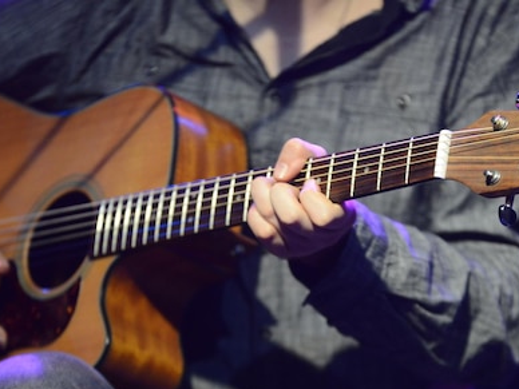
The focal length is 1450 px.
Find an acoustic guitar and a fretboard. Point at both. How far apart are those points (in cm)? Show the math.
Acoustic guitar: at (118, 241), depth ≈ 178.4 cm
Fretboard: at (237, 199), depth ≈ 164.6 cm
Offset across the image ≈ 15.2 cm
Depth offset = 178.4 - 164.6 = 13.8 cm
Total distance = √(offset across the image² + depth offset²) = √(15.2² + 13.8²) = 20.5 cm
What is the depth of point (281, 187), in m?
1.546
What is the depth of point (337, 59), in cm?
192.2
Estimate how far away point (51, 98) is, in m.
2.134
